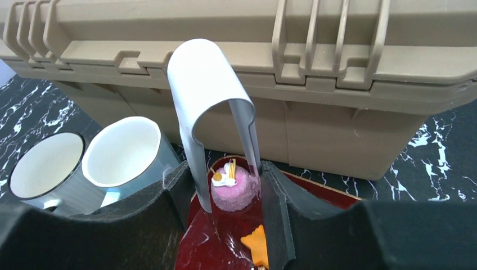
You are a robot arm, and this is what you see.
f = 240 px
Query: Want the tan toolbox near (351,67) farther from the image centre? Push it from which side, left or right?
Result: left
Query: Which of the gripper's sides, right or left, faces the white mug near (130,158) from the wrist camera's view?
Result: left
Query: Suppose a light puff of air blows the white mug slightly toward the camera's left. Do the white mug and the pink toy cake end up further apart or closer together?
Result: further apart
